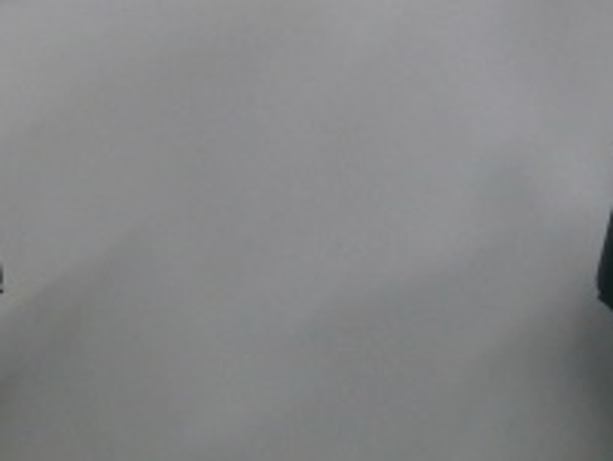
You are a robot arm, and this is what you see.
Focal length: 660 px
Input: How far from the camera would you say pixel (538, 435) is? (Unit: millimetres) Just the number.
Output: 109
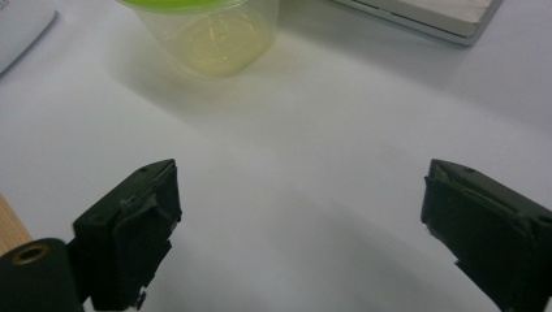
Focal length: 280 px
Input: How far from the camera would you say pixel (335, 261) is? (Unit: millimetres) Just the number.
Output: 129
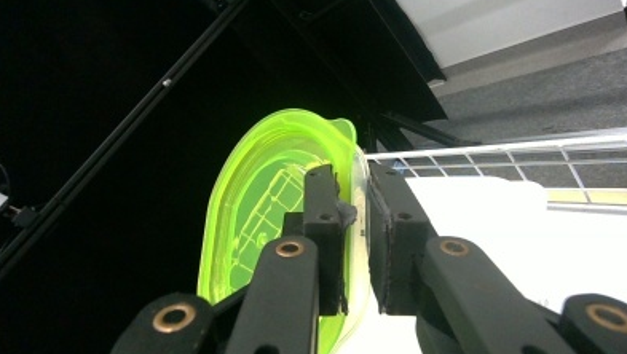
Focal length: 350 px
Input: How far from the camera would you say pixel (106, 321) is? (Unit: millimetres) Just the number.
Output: 984
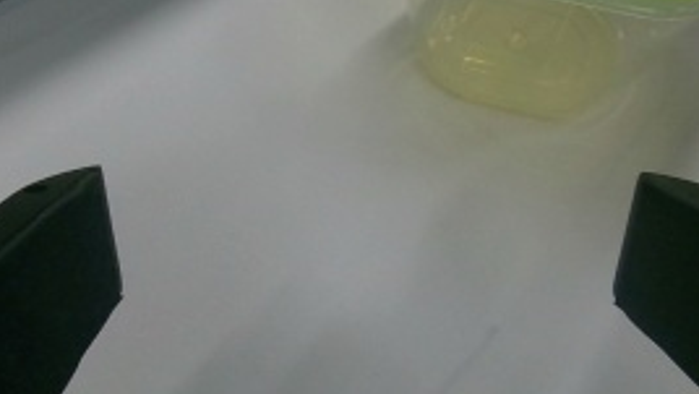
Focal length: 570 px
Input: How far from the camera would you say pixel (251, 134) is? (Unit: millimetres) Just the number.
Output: 172
